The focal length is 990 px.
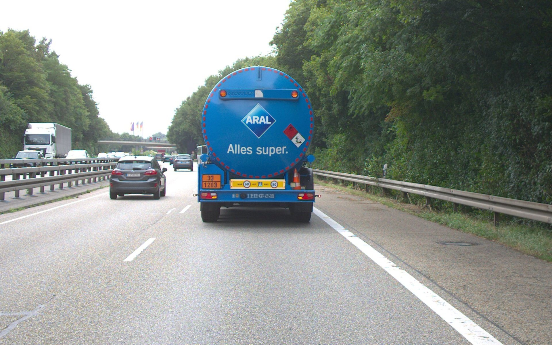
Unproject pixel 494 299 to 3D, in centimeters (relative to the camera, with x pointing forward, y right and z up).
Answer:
(1058, 236, -140)

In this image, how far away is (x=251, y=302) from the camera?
407 inches

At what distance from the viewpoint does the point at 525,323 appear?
358 inches

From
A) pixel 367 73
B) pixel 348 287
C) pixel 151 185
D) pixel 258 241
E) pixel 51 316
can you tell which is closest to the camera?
pixel 51 316

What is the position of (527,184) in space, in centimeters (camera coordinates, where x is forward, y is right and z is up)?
(2577, 662, -41)

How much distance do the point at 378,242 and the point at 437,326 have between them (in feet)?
28.2

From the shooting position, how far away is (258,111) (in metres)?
19.9

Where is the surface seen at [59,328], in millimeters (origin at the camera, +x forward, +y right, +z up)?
(8613, -1879, -1382)

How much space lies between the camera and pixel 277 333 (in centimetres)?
847

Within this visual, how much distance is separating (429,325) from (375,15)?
2141 centimetres

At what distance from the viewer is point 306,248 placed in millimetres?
16178

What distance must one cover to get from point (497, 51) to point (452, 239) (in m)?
9.20

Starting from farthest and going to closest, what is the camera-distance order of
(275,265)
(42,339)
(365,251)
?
(365,251) > (275,265) > (42,339)

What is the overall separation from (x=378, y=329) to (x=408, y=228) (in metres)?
12.1

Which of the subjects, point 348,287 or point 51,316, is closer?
point 51,316

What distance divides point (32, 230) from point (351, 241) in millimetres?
6284

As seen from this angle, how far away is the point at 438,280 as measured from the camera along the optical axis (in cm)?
1218

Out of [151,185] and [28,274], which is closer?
[28,274]

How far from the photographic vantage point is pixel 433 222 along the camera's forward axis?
2275cm

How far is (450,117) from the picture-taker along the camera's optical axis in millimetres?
38139

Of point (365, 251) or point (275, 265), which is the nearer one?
point (275, 265)

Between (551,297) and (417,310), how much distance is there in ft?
6.31

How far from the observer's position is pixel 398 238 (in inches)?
714
